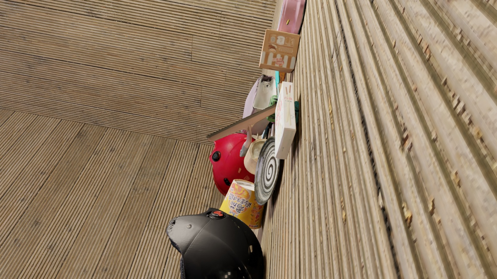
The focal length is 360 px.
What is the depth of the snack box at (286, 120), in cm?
74.7
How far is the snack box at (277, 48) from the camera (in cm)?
97.6
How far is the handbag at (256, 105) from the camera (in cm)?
124.2
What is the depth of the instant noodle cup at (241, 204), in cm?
105.6
